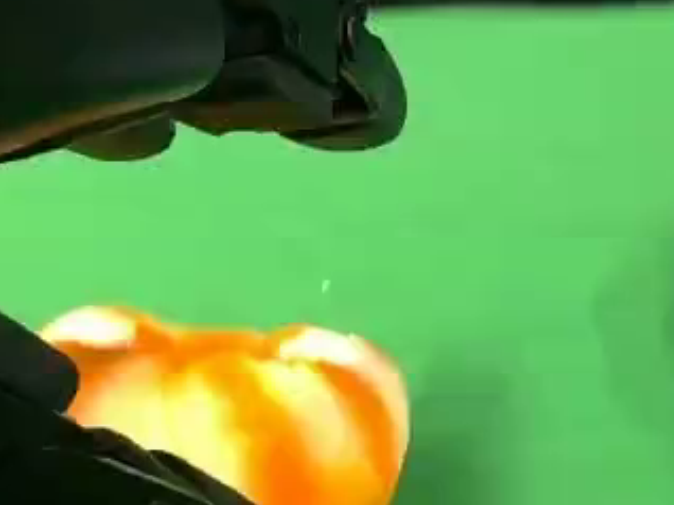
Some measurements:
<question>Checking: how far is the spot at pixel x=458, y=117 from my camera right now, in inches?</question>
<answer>That's 14.5 inches.</answer>
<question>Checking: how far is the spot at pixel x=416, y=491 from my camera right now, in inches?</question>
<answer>7.4 inches or so.</answer>
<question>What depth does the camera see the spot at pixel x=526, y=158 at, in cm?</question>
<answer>32.4 centimeters.</answer>
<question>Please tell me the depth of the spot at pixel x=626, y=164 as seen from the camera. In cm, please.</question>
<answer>I'd say 30.7 centimeters.</answer>
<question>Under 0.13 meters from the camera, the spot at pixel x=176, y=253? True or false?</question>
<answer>false</answer>
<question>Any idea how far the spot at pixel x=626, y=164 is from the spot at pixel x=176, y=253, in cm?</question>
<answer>That's roughly 16.2 centimeters.</answer>
